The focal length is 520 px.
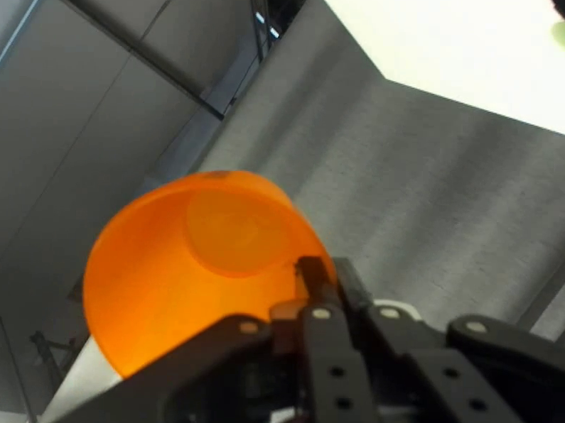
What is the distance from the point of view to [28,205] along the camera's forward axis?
9.026ft

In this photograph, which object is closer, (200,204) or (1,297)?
(200,204)

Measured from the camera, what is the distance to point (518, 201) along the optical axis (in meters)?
1.250

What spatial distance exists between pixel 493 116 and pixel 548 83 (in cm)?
66.0

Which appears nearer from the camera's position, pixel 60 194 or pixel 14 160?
pixel 14 160

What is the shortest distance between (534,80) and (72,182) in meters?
2.594

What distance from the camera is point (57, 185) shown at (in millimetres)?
2802

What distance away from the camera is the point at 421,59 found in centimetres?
90.4

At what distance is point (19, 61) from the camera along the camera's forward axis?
249.1 cm

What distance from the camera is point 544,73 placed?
717 mm

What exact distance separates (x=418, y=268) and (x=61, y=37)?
217.2cm

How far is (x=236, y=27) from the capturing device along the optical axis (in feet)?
10.544

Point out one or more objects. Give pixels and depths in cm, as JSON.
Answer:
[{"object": "orange cup", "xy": [168, 285], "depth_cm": 19.2}]

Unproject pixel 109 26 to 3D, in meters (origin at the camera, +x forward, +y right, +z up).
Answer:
(2.725, -0.927, 0.989)

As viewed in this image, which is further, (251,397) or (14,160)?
(14,160)

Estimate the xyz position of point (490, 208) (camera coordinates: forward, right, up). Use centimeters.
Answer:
(128.3, 48.2, 0.7)

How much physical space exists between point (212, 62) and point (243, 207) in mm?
3148

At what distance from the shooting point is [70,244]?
2958 mm
